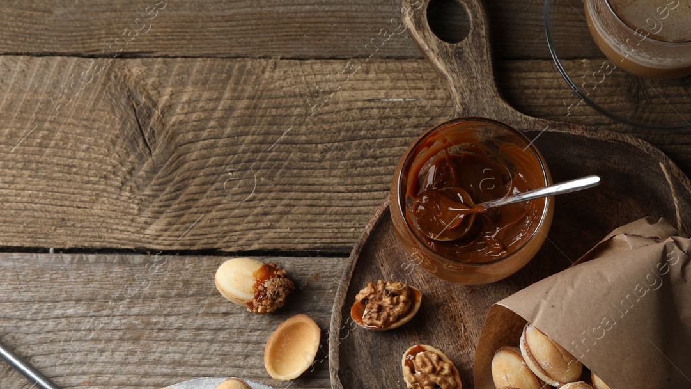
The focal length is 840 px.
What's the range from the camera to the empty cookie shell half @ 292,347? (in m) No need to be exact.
roughly 0.52 metres
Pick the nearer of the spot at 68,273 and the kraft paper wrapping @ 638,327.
the kraft paper wrapping @ 638,327
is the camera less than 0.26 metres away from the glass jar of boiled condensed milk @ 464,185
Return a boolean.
false
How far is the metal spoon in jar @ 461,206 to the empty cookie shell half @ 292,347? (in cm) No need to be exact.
roughly 14 centimetres
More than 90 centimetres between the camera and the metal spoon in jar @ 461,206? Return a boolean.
false
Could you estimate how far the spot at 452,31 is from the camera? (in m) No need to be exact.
roughly 0.53 metres
